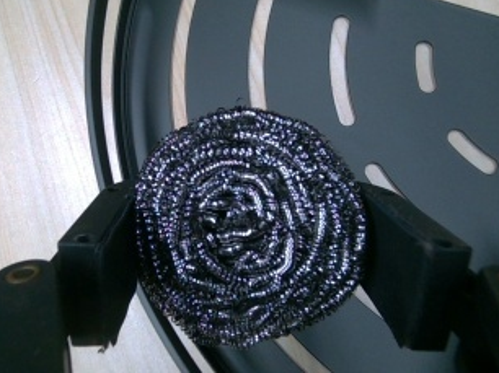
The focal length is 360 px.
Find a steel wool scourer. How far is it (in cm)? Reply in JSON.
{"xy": [250, 222], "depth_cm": 6.9}
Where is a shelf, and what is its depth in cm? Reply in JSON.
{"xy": [485, 80], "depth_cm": 16.1}
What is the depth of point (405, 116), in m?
0.164
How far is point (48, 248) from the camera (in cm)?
17.9
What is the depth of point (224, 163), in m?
0.073
